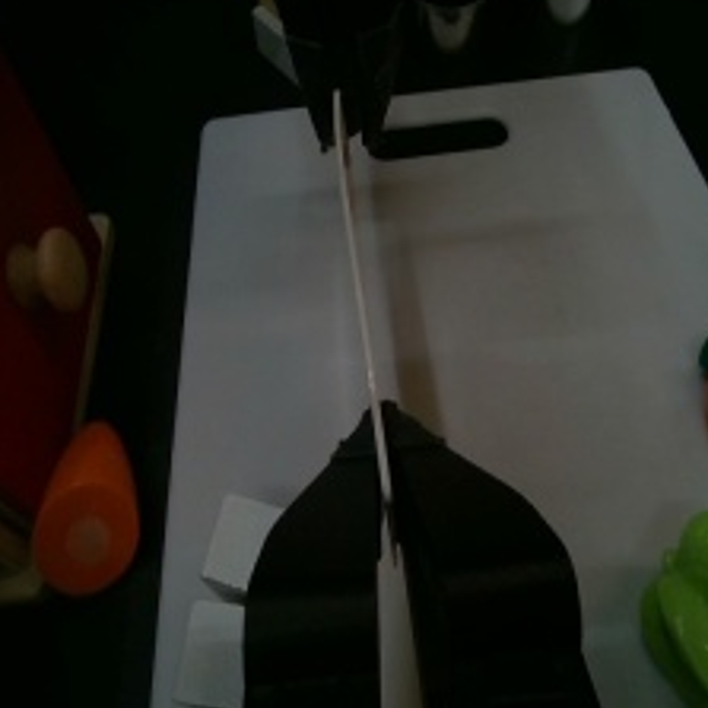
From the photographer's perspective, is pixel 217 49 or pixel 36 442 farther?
pixel 217 49

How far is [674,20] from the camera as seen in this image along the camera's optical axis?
28.5 centimetres

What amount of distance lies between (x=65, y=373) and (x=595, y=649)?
0.665ft

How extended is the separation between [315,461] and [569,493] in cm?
9.4

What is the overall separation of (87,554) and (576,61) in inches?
11.62

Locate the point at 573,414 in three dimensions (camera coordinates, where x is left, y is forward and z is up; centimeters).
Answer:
(-8.6, 19.0, -1.8)

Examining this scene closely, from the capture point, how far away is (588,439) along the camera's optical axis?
7.32 inches

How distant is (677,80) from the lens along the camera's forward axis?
10.42 inches

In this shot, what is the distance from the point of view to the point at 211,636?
14.4cm

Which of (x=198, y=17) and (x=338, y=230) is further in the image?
(x=198, y=17)

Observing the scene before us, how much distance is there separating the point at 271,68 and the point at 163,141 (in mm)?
69

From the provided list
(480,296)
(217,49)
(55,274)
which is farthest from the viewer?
(217,49)

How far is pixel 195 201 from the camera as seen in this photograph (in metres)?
0.25

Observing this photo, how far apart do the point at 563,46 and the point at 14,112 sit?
26.9 cm

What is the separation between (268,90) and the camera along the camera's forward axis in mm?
279

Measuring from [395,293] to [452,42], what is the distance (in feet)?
0.42

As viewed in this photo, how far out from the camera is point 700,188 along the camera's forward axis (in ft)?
0.76

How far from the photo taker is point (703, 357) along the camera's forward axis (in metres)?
0.19

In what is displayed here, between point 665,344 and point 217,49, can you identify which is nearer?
point 665,344

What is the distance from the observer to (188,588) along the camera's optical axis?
0.17 metres

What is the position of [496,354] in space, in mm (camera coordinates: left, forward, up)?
(-59, 203, 0)

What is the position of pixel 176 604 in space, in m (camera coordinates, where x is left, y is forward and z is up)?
(0.061, 0.172, -0.065)

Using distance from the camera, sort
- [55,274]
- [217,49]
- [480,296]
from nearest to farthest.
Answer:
[55,274], [480,296], [217,49]
